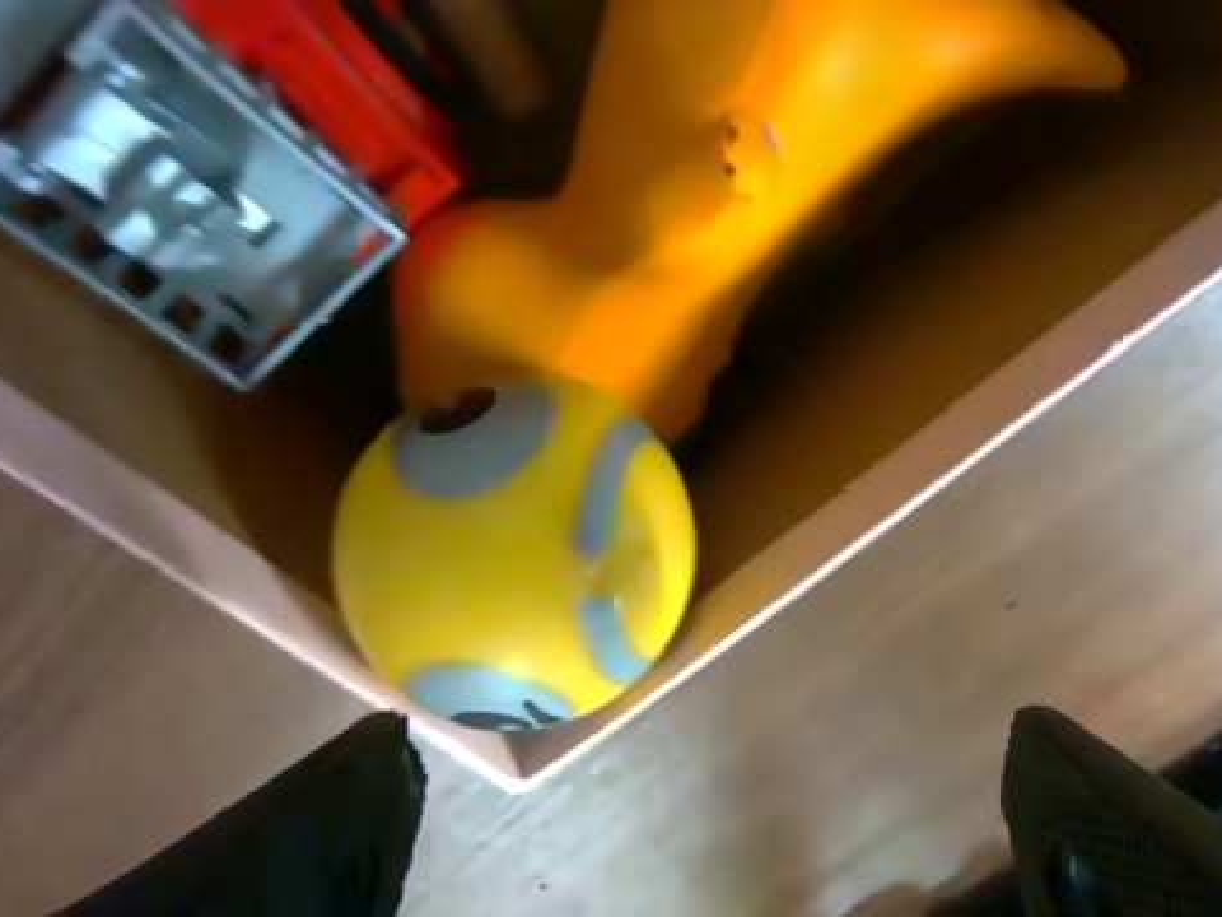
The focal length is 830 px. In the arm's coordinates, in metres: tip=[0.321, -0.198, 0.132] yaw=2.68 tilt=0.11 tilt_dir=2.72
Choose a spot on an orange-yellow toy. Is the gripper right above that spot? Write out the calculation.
Orange-yellow toy: pixel (716, 205)
Going straight down, the gripper lands at: (685, 567)
Error right in the picture ≈ 0.008 m
Error up in the picture ≈ 0.051 m
Picture right, in the arm's axes = (cos(yaw), sin(yaw)) = (cos(2.68), sin(2.68)) = (-0.895, 0.445)
Picture up, in the arm's axes = (-sin(yaw), cos(yaw)) = (-0.445, -0.895)
Move = error right × picture right + error up × picture up = 0.008 × (-0.895, 0.445) + 0.051 × (-0.445, -0.895) = (-0.030, -0.042) m
Target = tip + move = (0.321, -0.198) + (-0.030, -0.042) = (0.291, -0.240) m
Distance to move = √((-0.030)² + (-0.042)²) = 0.052 m
Lined up (within 0.02 m)? 0.052 ≥ 0.02, so no
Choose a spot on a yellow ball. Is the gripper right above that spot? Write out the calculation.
Yellow ball: pixel (512, 548)
Going straight down, the gripper lands at: (685, 567)
Error right in the picture ≈ -0.025 m
Error up in the picture ≈ 0.010 m
Picture right, in the arm's axes = (cos(yaw), sin(yaw)) = (cos(2.68), sin(2.68)) = (-0.895, 0.445)
Picture up, in the arm's axes = (-sin(yaw), cos(yaw)) = (-0.445, -0.895)
Move = error right × picture right + error up × picture up = -0.025 × (-0.895, 0.445) + 0.010 × (-0.445, -0.895) = (0.018, -0.020) m
Target = tip + move = (0.321, -0.198) + (0.018, -0.020) = (0.339, -0.218) m
Distance to move = √(0.018² + (-0.020)²) = 0.027 m
Lined up (within 0.02 m)? 0.027 ≥ 0.02, so no
